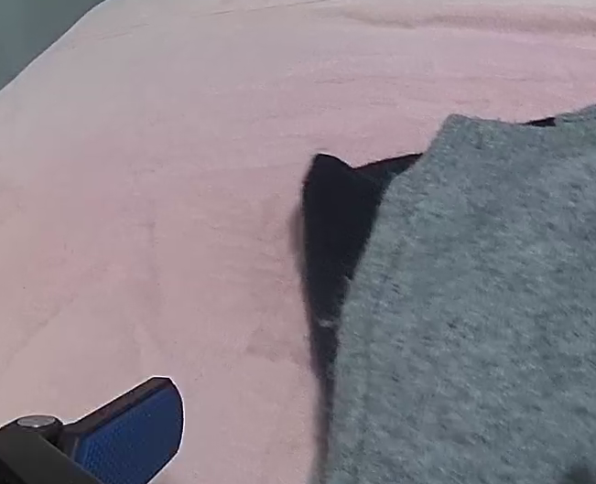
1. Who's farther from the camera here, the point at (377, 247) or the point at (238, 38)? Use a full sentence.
In terms of distance to the camera, between the point at (377, 247) and the point at (238, 38) the larger belongs to the point at (238, 38).
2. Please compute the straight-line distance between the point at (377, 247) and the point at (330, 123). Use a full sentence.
The Euclidean distance from the point at (377, 247) to the point at (330, 123) measures 12.9 centimeters.
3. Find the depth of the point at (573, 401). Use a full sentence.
From where the picture was taken, the point at (573, 401) is about 18.2 centimeters away.
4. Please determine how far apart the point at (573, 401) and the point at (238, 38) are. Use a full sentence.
The real-world distance between the point at (573, 401) and the point at (238, 38) is approximately 39.3 centimeters.
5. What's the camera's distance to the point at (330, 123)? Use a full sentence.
In camera coordinates, the point at (330, 123) has a depth of 36.3 centimeters.
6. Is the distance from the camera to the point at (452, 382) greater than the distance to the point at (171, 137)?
no
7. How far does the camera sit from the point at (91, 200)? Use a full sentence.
The z-distance from the camera to the point at (91, 200) is 34.5 centimeters.
